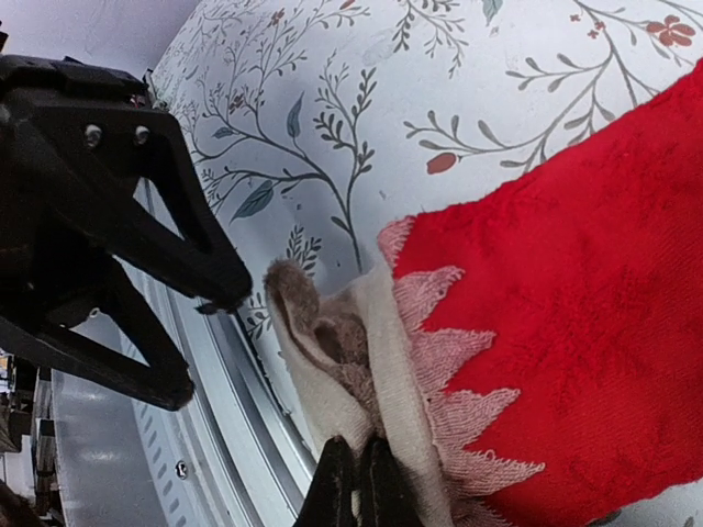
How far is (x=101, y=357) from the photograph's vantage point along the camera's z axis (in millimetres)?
100

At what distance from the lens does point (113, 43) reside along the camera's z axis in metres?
0.46

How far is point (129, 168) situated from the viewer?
0.11 m

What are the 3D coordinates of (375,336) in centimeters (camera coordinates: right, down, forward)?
(0.5, 1.8, 8.7)

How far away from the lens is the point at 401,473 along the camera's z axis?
73 mm

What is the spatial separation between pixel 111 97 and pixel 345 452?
0.14m

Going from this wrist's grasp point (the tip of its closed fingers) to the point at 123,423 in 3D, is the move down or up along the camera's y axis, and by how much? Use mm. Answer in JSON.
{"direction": "down", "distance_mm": 67}

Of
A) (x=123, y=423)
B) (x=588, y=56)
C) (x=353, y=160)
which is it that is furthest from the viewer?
(x=123, y=423)

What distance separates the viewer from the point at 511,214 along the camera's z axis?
0.258 ft

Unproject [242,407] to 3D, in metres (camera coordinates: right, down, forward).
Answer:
(-0.047, 0.062, 0.145)

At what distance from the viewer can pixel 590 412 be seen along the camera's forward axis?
0.06m

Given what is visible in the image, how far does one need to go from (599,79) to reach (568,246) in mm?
61

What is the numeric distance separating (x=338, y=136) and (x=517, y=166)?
7.7cm

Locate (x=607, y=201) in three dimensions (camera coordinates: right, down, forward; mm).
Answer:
(54, -13, 66)

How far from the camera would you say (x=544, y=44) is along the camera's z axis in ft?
0.33

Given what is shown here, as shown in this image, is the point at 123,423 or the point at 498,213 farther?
the point at 123,423

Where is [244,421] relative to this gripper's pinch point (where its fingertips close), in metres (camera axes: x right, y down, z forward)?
(-0.047, 0.014, 0.049)

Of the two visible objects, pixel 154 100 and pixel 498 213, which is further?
pixel 154 100

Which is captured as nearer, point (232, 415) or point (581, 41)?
point (581, 41)

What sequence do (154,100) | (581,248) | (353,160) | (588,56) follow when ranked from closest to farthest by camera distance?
1. (581,248)
2. (588,56)
3. (353,160)
4. (154,100)

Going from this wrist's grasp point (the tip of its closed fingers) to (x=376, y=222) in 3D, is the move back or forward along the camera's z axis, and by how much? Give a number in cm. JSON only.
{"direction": "forward", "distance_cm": 3.2}

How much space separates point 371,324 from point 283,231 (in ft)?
0.26

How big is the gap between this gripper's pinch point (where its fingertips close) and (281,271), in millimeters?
55

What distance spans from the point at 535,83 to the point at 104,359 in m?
0.16

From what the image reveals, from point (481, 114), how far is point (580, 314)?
0.07 m

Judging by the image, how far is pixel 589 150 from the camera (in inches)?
2.90

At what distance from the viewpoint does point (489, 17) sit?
115 mm
